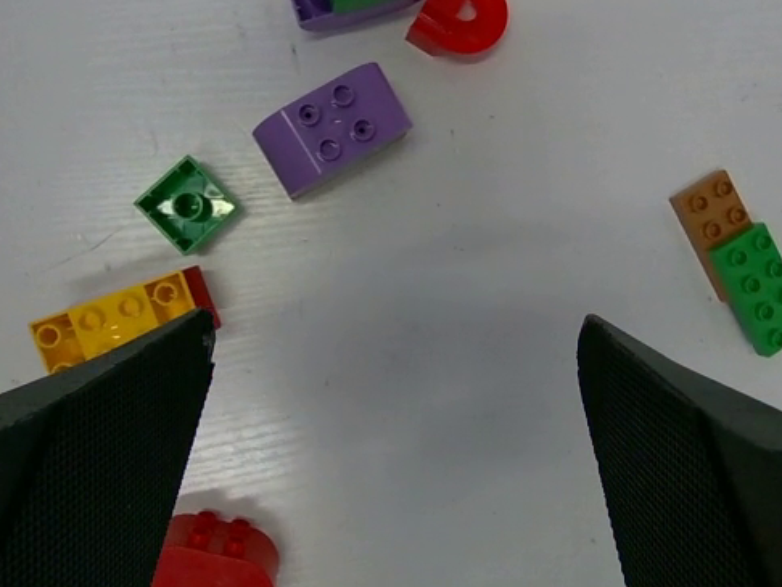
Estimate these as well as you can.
Question: Which way does the green brick seen at x=765, y=299 travel if it's shoved outward, away from the photo's middle, left or right?
A: left B: right
Answer: B

Question: Once the photo is flipped left to right, which side of the frame holds the green brick seen at x=765, y=299, right or left?
A: left B: right
Answer: A

Question: If the picture stays fixed, which way must the frame move to put the orange-brown brick seen at x=712, y=211 in the centre, right or left?
A: left B: right
Answer: B

